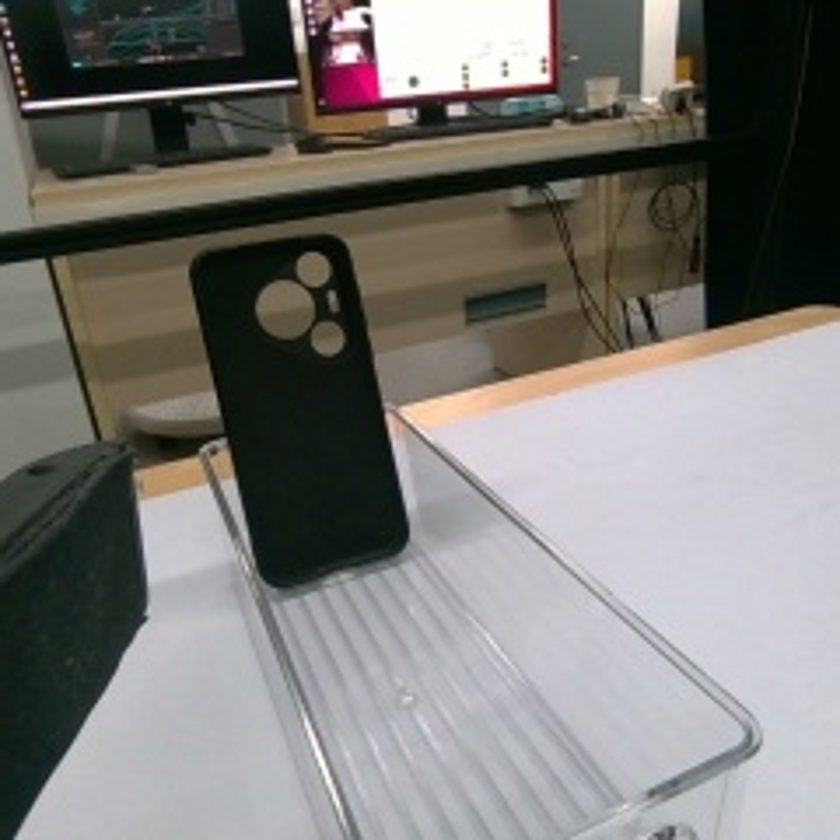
Q: Compared with the black phone case at x=278, y=302, which side is the tray at x=498, y=712 on in the image, left or right?
A: Right
Q: Is the black phone case at x=278, y=302 less than 14 centimetres wide?
A: Yes
Q: In the displayed image, does the black phone case at x=278, y=302 lie down or up relative to the tray at x=498, y=712?
A: Up
